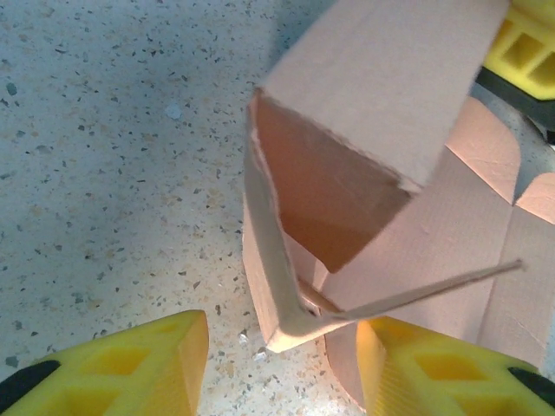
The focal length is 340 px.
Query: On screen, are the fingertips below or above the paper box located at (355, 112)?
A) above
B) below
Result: B)
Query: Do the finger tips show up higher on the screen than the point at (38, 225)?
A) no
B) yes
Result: A)
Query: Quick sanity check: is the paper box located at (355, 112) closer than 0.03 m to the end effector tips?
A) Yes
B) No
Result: B)
